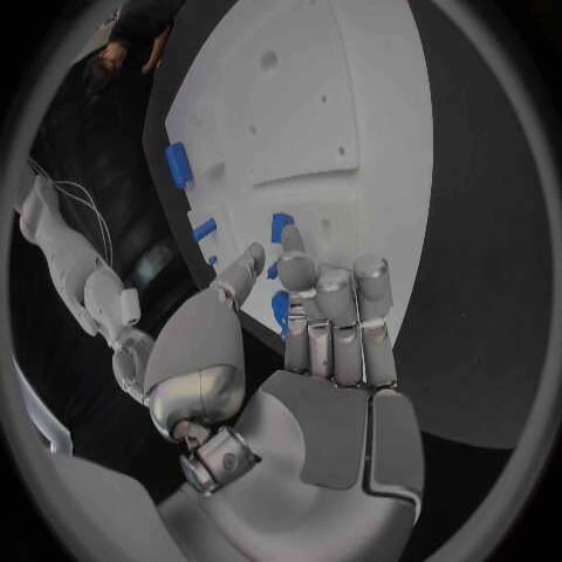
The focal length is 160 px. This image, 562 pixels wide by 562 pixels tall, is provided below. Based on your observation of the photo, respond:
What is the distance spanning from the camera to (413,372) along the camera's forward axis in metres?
0.143

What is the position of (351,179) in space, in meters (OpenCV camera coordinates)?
(0.050, -0.059, 0.100)

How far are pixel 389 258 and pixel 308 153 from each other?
0.297 feet

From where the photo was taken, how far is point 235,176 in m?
0.166

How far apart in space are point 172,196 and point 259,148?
14.47 inches

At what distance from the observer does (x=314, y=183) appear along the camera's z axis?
0.389ft

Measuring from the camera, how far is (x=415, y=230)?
0.283ft

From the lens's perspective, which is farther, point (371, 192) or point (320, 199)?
point (320, 199)

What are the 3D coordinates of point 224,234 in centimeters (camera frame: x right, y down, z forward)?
(-9.3, -5.6, 23.0)

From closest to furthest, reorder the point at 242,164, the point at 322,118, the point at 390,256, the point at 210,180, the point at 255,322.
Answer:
the point at 322,118 → the point at 390,256 → the point at 242,164 → the point at 210,180 → the point at 255,322

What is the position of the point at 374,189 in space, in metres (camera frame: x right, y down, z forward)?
(0.064, -0.051, 0.093)

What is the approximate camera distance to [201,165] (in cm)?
16.5

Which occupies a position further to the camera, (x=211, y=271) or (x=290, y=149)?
(x=211, y=271)

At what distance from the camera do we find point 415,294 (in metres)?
0.109

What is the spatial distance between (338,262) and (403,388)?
186 millimetres

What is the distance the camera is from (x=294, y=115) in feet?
0.299

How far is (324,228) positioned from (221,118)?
15.1 centimetres

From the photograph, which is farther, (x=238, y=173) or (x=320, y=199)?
(x=238, y=173)

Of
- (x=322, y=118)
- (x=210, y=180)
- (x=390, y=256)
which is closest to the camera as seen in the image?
(x=322, y=118)

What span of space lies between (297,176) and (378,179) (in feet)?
0.218

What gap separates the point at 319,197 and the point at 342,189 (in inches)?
0.77

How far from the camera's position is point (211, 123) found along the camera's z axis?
141 millimetres

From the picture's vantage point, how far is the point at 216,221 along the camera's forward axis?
0.730 ft
